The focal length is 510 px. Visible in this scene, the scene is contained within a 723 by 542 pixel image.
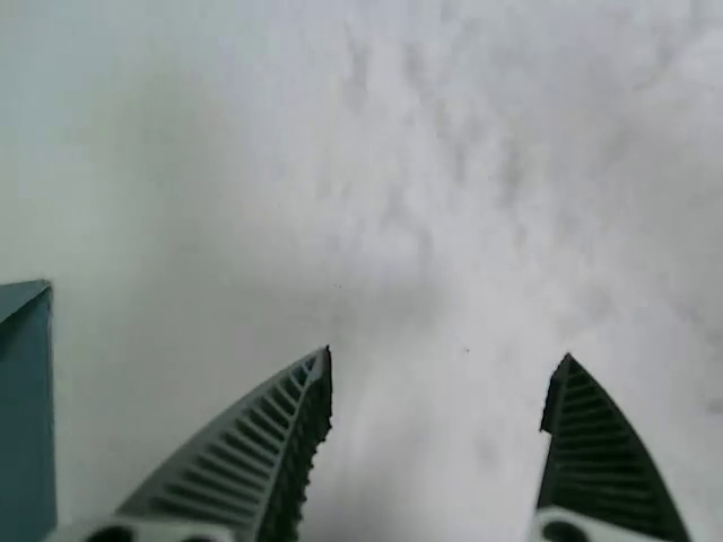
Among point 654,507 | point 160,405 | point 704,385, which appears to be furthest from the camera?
point 160,405

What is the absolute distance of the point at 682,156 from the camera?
0.152m

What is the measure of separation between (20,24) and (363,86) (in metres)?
0.135

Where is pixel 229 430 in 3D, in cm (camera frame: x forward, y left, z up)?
(9.5, 2.2, -3.1)

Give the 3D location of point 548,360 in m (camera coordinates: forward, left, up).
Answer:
(0.156, -0.060, -0.029)

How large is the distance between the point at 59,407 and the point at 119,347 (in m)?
0.031

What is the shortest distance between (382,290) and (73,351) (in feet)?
0.369

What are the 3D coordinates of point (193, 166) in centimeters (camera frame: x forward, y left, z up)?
(17.9, 5.5, 3.4)

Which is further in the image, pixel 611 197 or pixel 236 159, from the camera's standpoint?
pixel 236 159

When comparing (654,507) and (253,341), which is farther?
(253,341)

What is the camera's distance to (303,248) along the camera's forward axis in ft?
0.560

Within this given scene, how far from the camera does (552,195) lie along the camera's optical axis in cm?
15.8

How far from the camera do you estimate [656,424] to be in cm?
15.1

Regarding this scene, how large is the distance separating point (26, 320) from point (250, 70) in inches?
4.59

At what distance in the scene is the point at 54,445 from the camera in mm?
184

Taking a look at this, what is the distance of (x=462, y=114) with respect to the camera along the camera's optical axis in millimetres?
164

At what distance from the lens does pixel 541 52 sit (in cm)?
16.1

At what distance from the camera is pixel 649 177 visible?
15.4 cm

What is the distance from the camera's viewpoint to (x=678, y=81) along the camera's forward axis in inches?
6.04

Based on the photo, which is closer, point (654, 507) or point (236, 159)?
point (654, 507)

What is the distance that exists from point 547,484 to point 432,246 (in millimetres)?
88

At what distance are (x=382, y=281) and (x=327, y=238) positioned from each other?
0.076 feet

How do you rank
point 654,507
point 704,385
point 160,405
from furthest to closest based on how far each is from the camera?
point 160,405 → point 704,385 → point 654,507
